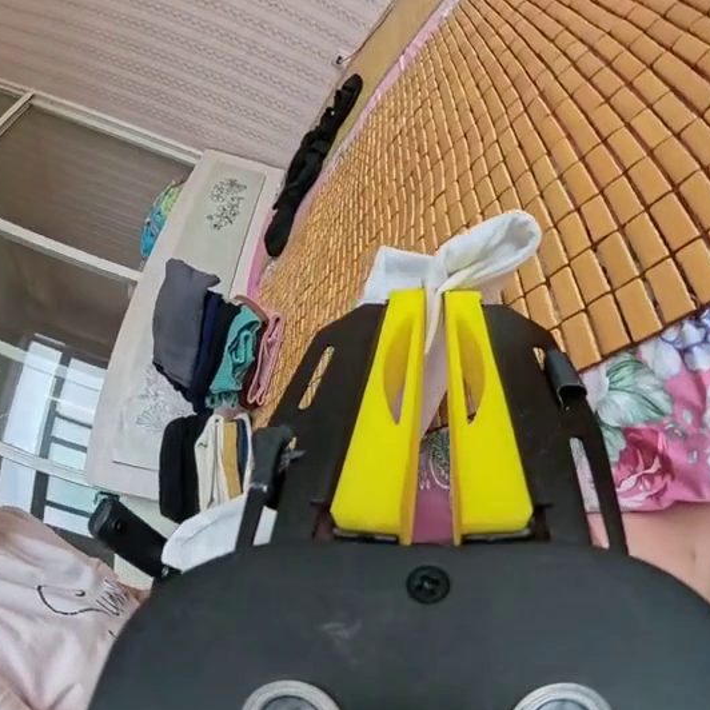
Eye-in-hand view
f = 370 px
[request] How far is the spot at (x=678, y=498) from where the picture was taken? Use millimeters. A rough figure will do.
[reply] 162
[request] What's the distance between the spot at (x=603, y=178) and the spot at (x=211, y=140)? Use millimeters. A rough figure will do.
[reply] 2292
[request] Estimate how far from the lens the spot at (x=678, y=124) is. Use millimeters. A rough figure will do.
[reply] 151
